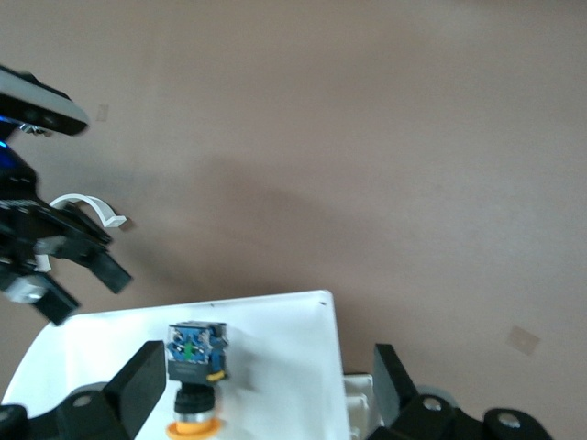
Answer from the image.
Q: Give the depth of the spot at [413, 417] relative to the camera. [metres]
A: Approximately 0.099 m.
Q: please estimate depth for the spot at [260, 144]
[metres]
A: That's 0.514 m.
Q: I'm wondering how far the spot at [242, 318] is from the spot at [324, 40]. [metres]
A: Just about 0.408 m.
